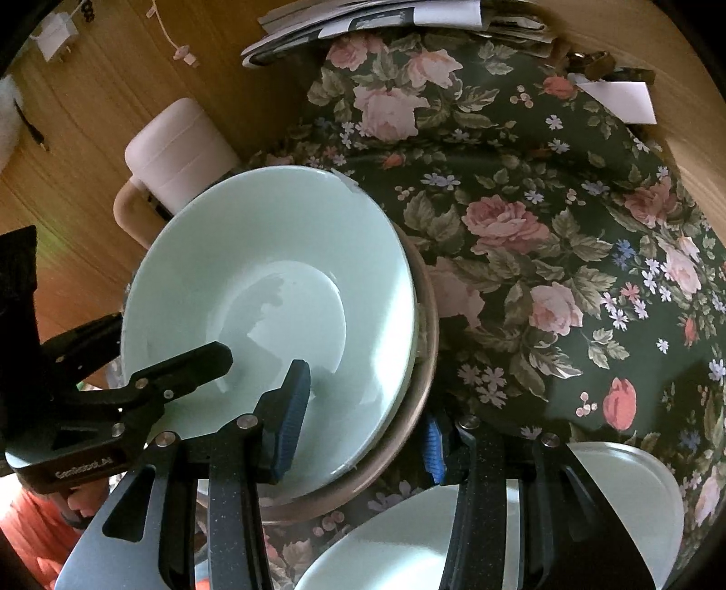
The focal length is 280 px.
Input: What is the true 3D distance from pixel (271, 245) to pixel (517, 366)?
A) 22.2 centimeters
B) 14.5 centimeters
C) 52.5 centimeters
D) 34.1 centimeters
Output: B
Input: What is the true 3D distance from pixel (508, 244) to pixel (285, 87)?
A) 16.5 centimeters
B) 27.8 centimeters
Output: B
Input: What is the true 3D distance from pixel (475, 369) to pixel (434, 270)?
A) 3.5 centimeters
B) 6.5 centimeters
C) 12.0 centimeters
Output: B
Input: From the viewpoint of this shot, is pixel (381, 261) under 23 centimeters away?
A) No
B) Yes
Output: B
Input: Tell me: pixel (285, 87) or pixel (517, 366), which is nearer the camera?
A) pixel (285, 87)
B) pixel (517, 366)
Output: B
Input: What depth does the camera see pixel (434, 270) at?
A) 6.4 centimeters
B) 16.3 centimeters
C) 10.2 centimeters
D) 26.0 centimeters
Output: B
